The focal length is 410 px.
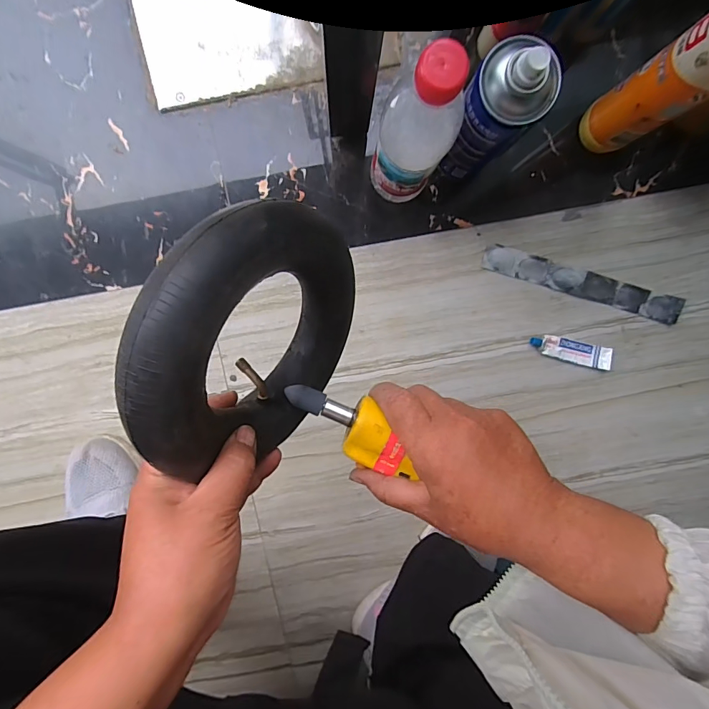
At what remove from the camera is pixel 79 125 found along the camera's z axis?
1.522 ft

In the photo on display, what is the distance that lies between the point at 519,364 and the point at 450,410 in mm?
283

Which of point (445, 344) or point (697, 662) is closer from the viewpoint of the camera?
point (697, 662)

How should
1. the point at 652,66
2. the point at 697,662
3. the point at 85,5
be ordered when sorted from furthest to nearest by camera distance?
1. the point at 85,5
2. the point at 652,66
3. the point at 697,662

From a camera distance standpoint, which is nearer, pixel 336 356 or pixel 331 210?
pixel 336 356

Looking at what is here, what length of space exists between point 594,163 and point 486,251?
159mm

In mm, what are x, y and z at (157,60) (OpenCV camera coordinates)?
(-219, -326, 454)

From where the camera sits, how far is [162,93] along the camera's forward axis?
459 mm

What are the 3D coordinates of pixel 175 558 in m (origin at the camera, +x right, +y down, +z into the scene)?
(-0.090, 0.103, 0.207)

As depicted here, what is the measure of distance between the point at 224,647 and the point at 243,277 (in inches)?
23.00

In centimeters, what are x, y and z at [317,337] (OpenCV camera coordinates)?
(-2.7, -1.2, 30.1)

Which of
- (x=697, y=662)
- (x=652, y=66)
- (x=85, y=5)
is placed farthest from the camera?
(x=85, y=5)

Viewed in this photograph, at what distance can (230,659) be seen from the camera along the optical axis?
0.56m

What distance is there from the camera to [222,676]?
0.56m

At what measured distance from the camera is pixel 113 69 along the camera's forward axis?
0.46 metres

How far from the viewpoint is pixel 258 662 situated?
563mm

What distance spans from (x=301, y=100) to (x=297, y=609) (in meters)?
0.64

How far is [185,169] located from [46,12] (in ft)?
0.71

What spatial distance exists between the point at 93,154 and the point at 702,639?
663 millimetres

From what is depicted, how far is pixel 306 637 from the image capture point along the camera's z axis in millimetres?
561

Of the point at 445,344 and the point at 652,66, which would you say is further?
the point at 445,344

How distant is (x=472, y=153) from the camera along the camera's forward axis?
40.8cm

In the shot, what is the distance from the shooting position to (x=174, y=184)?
475mm
